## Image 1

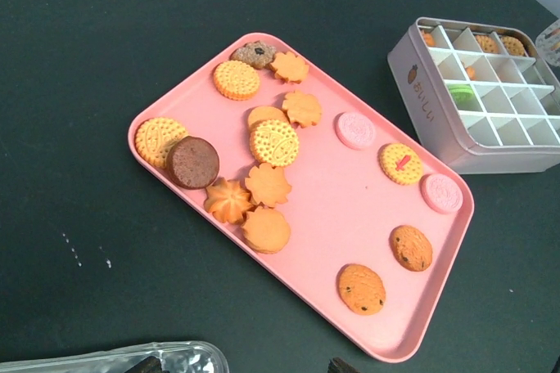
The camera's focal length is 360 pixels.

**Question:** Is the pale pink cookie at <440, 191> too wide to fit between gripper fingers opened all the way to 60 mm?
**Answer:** no

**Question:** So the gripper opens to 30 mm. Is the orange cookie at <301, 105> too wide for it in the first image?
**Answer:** yes

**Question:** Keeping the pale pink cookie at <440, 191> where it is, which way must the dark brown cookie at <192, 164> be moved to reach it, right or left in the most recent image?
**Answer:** right

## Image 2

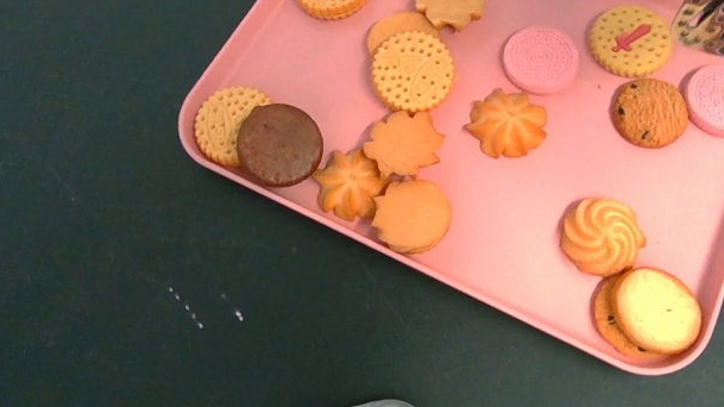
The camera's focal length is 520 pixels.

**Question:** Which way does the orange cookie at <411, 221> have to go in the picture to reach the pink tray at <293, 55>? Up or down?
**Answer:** up

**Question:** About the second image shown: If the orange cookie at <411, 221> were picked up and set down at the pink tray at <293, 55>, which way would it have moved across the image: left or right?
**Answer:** left

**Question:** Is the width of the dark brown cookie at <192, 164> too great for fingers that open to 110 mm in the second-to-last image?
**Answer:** no

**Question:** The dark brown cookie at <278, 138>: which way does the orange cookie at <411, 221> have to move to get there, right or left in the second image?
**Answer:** left

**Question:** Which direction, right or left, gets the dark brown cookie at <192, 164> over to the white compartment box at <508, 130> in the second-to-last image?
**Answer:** right

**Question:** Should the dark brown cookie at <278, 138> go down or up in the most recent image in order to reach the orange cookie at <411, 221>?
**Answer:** down

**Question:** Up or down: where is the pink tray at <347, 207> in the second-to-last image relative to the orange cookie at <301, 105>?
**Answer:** down

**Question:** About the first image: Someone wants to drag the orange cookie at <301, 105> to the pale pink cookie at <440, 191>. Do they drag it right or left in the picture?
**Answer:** right

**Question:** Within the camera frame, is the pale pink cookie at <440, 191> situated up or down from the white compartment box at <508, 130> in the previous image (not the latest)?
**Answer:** down

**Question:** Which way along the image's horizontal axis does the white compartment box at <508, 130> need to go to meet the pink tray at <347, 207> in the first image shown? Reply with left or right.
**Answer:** left

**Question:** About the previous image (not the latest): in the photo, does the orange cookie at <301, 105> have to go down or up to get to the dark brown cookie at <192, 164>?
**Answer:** down

